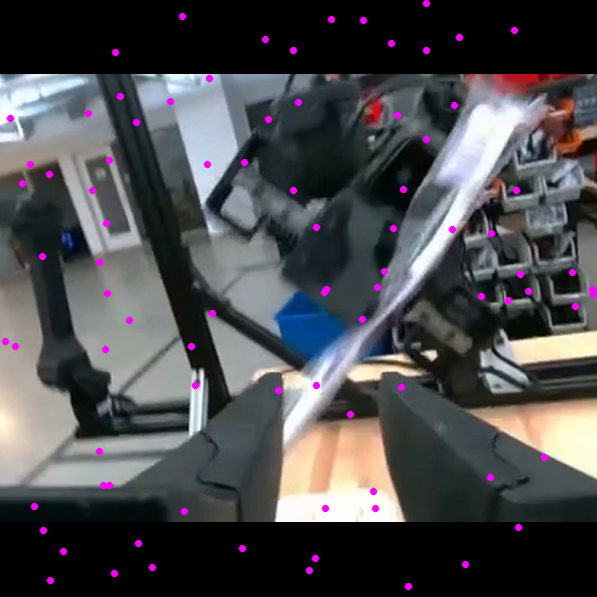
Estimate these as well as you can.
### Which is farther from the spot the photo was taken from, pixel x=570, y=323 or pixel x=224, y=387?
pixel x=570, y=323

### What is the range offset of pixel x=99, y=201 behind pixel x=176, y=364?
approximately 1.91 meters

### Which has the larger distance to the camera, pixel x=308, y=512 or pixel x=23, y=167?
pixel x=23, y=167

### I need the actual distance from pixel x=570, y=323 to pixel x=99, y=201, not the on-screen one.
approximately 4.61 meters

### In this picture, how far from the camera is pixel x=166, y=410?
approximately 0.79 meters

